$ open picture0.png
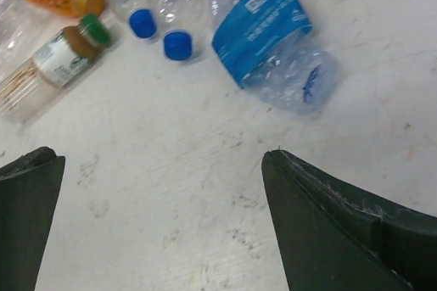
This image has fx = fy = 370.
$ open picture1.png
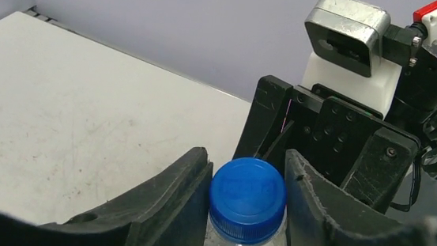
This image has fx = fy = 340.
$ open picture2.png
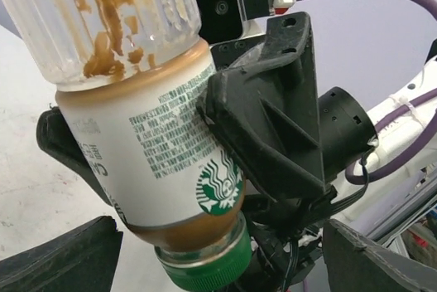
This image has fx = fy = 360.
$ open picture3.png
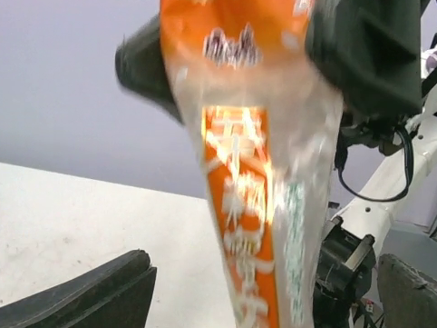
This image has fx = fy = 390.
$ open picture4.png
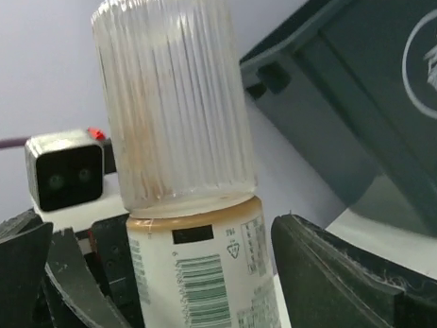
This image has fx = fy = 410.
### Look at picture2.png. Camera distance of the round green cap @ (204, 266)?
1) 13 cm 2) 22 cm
1

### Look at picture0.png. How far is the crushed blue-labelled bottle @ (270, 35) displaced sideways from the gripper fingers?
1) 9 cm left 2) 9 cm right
2

